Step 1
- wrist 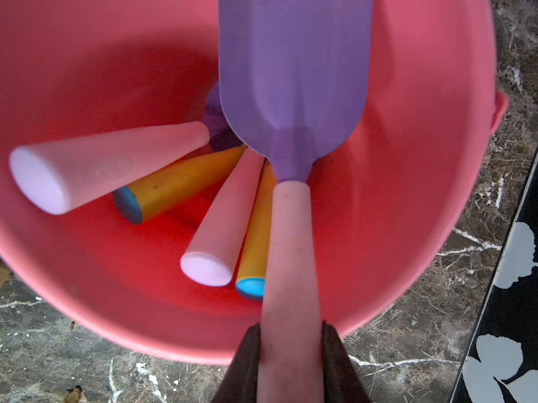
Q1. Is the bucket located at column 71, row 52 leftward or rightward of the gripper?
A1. left

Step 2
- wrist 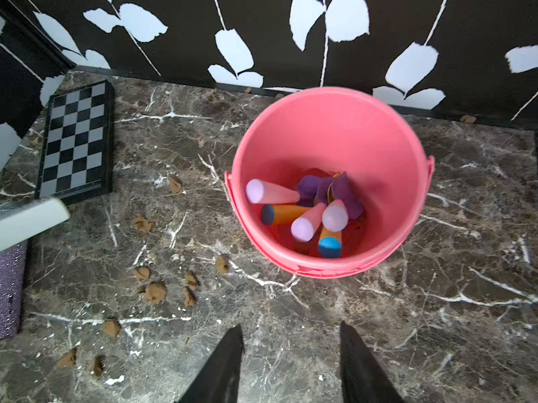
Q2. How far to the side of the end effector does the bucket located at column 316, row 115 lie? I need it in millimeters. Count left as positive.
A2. -36

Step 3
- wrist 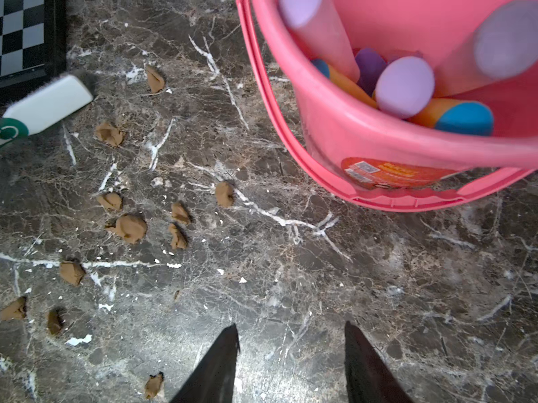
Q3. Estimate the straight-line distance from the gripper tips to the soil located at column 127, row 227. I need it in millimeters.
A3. 256

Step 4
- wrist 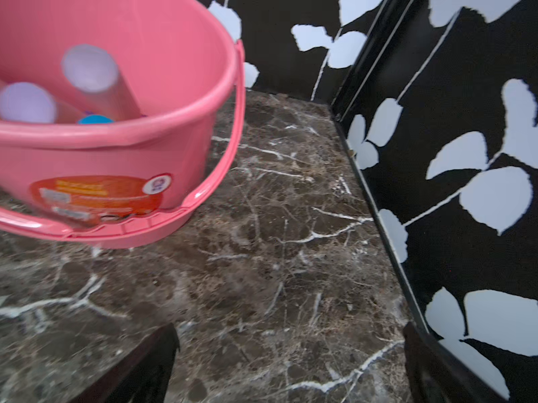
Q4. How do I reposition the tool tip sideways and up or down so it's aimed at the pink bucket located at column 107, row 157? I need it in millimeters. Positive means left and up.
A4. (104, 54)

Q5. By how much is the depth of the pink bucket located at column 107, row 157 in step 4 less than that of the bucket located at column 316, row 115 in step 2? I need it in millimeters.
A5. 167

